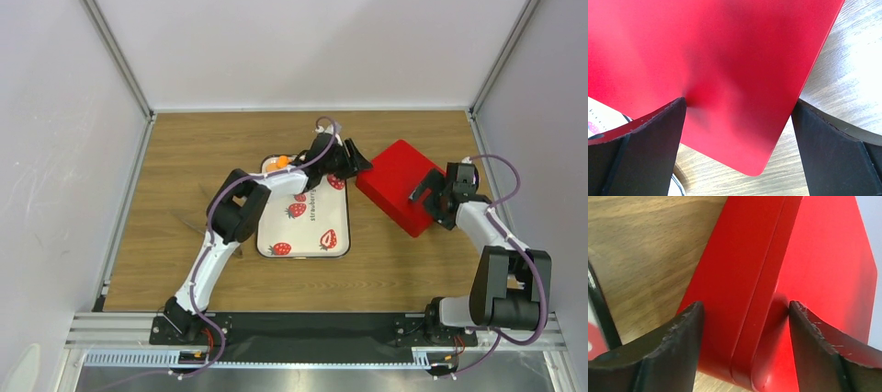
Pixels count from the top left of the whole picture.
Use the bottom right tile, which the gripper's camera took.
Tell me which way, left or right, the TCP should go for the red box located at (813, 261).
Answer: Right.
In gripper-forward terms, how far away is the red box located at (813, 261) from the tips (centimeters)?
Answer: About 4.0 centimeters.
